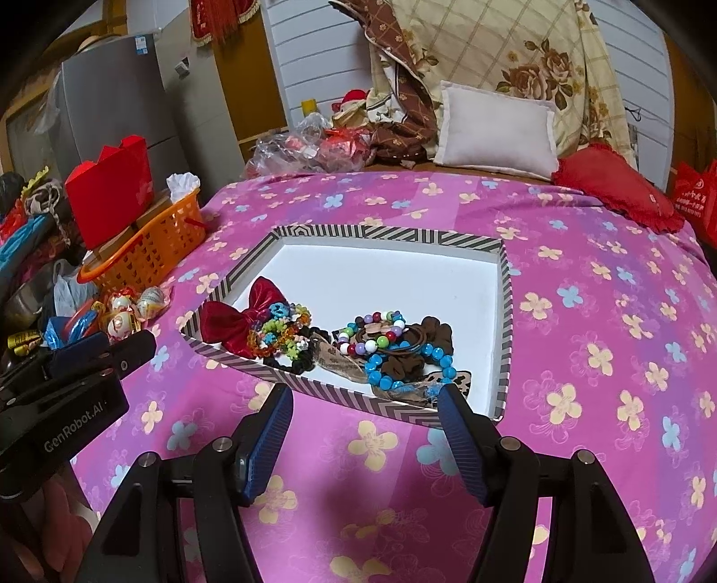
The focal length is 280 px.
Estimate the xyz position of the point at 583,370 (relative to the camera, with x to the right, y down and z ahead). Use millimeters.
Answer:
(210, 49, 196)

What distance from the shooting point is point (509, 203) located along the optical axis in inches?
15.90

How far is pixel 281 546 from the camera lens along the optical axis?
14.3 cm

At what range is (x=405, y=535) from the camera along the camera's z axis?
14.2 centimetres

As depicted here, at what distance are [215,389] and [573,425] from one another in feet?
1.10

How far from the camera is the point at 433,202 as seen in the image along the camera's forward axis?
1.496ft

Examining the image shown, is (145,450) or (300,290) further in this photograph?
(300,290)

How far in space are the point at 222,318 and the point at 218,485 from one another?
0.808 feet

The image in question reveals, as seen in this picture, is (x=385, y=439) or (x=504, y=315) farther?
(x=504, y=315)

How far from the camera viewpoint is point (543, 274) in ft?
0.96

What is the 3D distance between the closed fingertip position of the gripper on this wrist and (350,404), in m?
0.09

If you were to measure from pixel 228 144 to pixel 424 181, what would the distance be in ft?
4.02

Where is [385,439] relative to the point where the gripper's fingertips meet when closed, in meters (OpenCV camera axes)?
(0.018, 0.055, 0.066)

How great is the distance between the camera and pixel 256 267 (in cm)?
37.3

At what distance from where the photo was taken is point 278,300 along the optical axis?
12.12 inches

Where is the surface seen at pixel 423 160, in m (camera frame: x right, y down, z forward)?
(0.201, -0.507, 0.767)

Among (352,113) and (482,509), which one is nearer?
(482,509)

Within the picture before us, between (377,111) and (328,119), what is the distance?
0.20 m

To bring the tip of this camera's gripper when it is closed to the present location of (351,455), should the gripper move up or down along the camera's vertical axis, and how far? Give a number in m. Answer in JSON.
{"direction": "down", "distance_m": 0.066}

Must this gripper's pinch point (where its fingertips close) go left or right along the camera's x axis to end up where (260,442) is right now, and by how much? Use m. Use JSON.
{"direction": "left", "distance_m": 0.033}

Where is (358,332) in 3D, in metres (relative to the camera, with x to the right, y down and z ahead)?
(-0.002, 0.013, 0.257)

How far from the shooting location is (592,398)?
6.88 inches

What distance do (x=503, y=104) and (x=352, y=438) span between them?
1024 mm

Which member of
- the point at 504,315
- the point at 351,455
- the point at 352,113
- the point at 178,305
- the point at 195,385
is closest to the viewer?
the point at 351,455

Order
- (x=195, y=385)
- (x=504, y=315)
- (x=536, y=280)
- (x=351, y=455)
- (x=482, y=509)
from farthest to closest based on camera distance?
(x=536, y=280) → (x=195, y=385) → (x=504, y=315) → (x=351, y=455) → (x=482, y=509)

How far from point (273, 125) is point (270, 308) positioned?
120.6cm

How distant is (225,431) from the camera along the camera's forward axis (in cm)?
21.5
